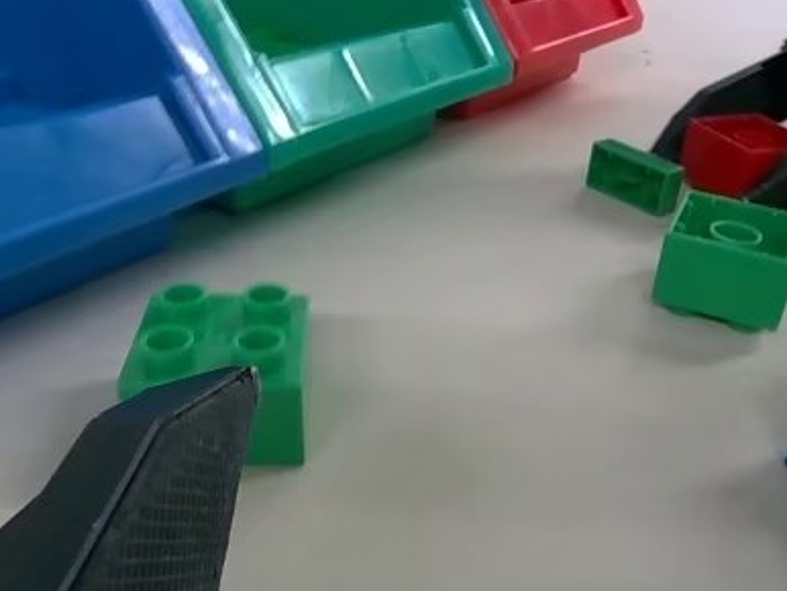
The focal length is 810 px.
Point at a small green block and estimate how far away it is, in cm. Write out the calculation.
Location: (626, 174)
Endpoints: (624, 200), (644, 151)
Span in the image = √((644 - 624)² + (200 - 151)²) = 53 px
Physical span ≈ 1.7 cm
Depth = focal length × physical span / span in the image = 810 × 1.7 / 53 = 26.0 cm
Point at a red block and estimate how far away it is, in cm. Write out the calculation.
Location: (730, 151)
Endpoints: (681, 155), (785, 155)
Span in the image = 785 - 681 = 104 px
Physical span ≈ 3.5 cm
Depth = focal length × physical span / span in the image = 810 × 3.5 / 104 = 27.3 cm
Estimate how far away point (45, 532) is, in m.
0.063
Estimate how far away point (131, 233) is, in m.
0.196
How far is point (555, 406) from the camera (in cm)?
17.3
